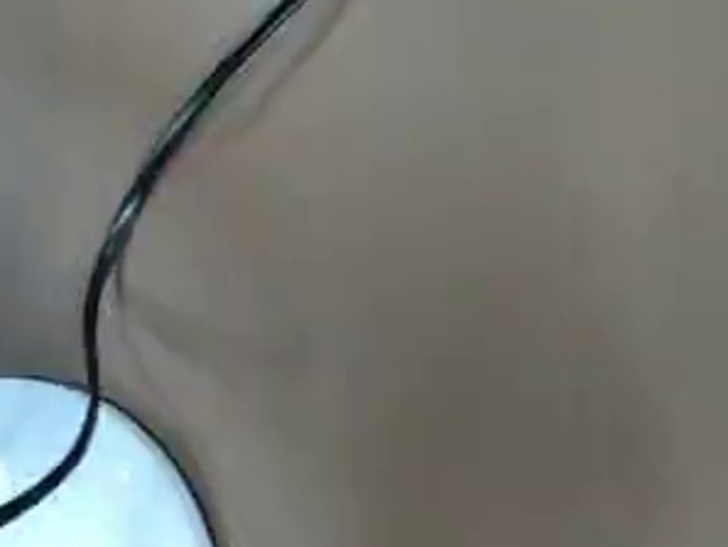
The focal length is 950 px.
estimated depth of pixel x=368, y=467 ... 10.1 inches
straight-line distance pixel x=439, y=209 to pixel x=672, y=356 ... 2.8 inches
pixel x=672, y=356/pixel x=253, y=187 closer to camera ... pixel x=672, y=356
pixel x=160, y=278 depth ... 11.1 inches
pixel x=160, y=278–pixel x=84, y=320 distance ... 1.1 inches
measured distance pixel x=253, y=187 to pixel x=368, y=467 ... 3.5 inches
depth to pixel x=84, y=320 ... 11.3 inches
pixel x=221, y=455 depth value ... 10.5 inches
